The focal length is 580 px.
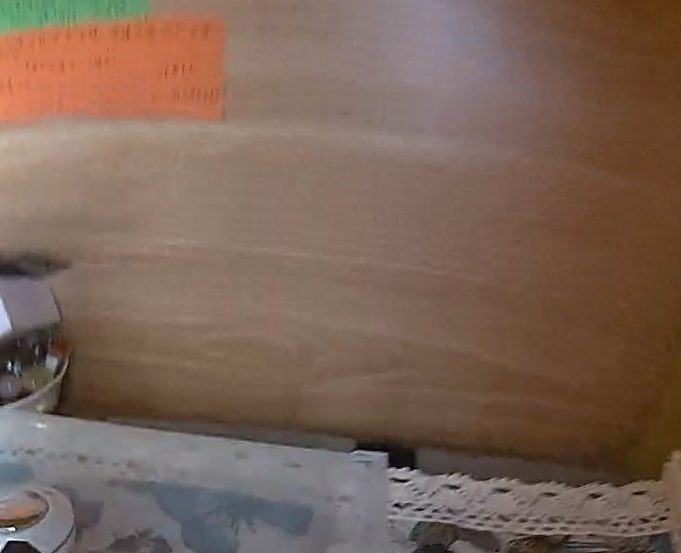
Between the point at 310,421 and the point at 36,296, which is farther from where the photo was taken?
the point at 310,421

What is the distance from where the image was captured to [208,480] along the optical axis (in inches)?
12.23

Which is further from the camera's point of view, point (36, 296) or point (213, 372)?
point (213, 372)

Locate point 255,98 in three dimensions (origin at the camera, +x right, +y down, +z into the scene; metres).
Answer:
(-0.045, -0.106, 0.325)

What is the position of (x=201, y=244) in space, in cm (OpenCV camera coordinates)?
(-8.6, -2.1, 35.6)

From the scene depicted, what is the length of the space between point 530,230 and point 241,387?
0.219 meters

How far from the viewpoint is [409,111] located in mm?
326

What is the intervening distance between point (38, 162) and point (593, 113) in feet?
1.135

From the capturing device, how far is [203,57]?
31.6 cm

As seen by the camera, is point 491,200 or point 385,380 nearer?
point 491,200

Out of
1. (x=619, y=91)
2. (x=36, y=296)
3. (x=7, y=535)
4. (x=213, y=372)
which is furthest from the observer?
(x=213, y=372)

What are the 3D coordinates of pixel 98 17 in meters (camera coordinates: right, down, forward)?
(-0.134, -0.165, 0.304)

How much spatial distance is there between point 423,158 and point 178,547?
0.256m

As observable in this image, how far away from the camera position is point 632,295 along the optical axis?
354 mm

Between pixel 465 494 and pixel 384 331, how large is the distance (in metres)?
0.115

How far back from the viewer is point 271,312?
370mm

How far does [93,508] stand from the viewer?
0.903ft

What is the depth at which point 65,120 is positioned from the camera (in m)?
0.327

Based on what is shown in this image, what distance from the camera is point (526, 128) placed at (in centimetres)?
32.5

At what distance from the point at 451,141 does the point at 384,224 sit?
66 mm

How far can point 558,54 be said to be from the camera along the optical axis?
0.308 m

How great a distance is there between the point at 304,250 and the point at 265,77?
0.355ft

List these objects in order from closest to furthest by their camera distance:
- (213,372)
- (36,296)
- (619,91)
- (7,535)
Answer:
(7,535)
(619,91)
(36,296)
(213,372)
